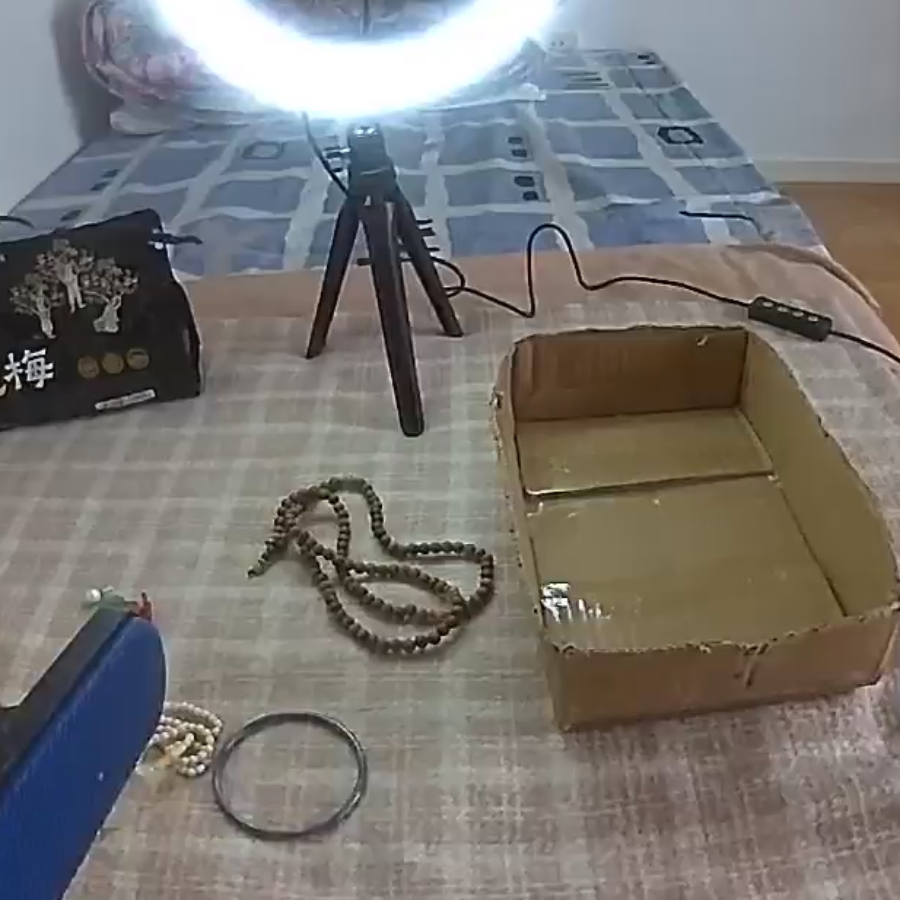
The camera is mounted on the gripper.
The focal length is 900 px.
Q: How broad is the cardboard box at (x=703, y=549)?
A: 0.193 metres.
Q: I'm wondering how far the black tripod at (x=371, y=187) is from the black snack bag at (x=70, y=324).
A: 0.240 metres.
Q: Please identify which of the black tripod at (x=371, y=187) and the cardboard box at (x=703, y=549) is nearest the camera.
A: The cardboard box.
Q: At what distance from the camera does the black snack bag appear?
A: 0.585 metres.
